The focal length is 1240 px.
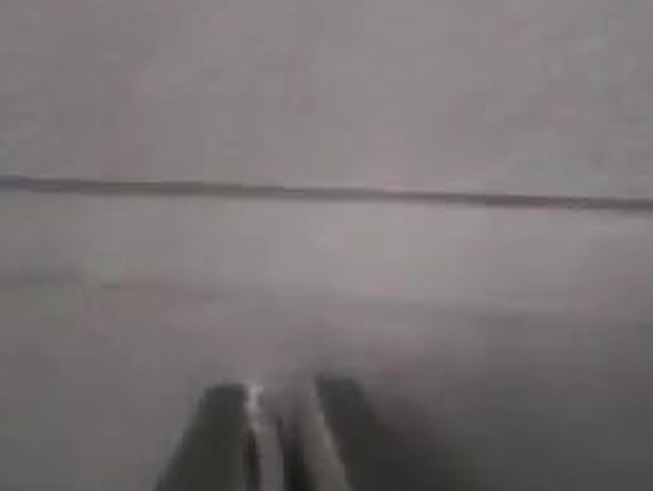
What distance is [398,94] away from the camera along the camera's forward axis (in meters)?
0.133

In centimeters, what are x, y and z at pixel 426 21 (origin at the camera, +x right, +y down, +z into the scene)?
(1.1, -2.4, 13.3)

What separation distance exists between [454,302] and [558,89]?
24 mm

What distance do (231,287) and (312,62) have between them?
0.087ft

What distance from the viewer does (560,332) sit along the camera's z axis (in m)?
0.125

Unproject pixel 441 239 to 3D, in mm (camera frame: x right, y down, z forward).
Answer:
(12, -1, 130)

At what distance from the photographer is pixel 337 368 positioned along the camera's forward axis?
0.435 feet

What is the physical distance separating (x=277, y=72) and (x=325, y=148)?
1.1 cm

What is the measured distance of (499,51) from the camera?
0.130 m

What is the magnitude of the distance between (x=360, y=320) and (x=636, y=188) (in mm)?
31

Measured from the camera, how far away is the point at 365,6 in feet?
0.444

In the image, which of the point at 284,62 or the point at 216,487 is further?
the point at 284,62

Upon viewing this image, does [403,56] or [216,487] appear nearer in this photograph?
[216,487]

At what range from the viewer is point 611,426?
0.123 meters

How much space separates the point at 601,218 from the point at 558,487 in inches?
1.05

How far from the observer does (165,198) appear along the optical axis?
5.56 inches

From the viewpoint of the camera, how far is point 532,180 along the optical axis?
0.128 meters

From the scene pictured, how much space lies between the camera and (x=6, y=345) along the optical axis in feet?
0.480

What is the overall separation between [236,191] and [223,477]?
5.0cm

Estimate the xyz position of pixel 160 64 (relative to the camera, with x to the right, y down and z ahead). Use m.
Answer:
(-0.019, -0.021, 0.143)
